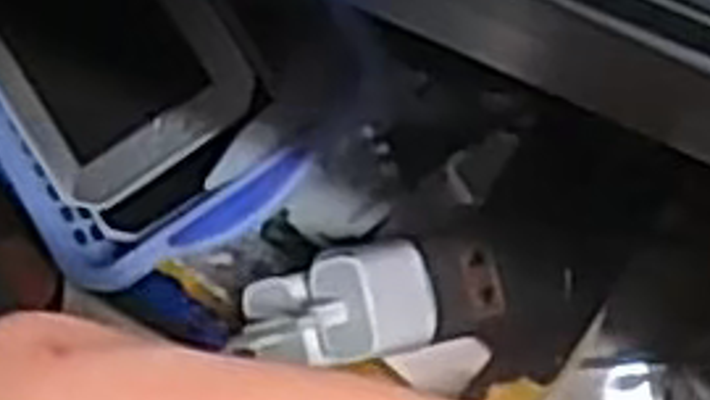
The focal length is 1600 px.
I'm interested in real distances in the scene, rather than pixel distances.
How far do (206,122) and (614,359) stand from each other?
0.353 meters

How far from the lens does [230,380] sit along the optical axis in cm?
16.3

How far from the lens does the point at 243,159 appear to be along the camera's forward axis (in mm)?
627

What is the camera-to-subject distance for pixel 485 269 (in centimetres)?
66.4

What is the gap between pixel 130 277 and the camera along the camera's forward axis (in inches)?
25.66

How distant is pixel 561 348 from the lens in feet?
2.198

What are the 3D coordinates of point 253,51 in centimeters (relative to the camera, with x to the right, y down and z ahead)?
(-4.1, -6.1, 66.1)

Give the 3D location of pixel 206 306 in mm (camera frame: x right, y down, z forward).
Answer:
(-64, 46, 699)

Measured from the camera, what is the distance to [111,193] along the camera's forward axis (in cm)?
66.7

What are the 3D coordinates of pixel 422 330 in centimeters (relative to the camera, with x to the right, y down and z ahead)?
(2.8, 5.4, 67.0)

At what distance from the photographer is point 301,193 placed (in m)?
0.726

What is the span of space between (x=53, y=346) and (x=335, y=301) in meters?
0.489

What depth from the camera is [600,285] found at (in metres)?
0.671

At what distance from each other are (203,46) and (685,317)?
370 millimetres

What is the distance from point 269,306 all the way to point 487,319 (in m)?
0.090

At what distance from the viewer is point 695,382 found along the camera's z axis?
903mm

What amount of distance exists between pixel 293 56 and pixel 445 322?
127 mm
